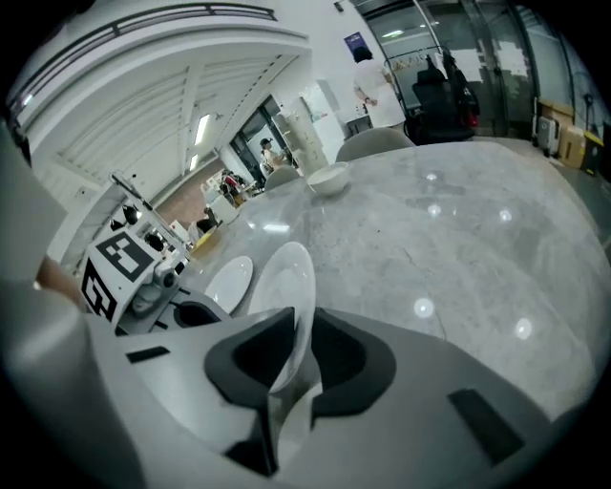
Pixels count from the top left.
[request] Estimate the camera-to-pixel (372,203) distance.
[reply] 23.3 centimetres.
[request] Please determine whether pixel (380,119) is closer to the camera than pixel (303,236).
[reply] No.
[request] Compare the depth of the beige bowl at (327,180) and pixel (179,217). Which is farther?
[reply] Pixel (179,217).
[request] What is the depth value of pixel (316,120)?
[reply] 231.8 centimetres.
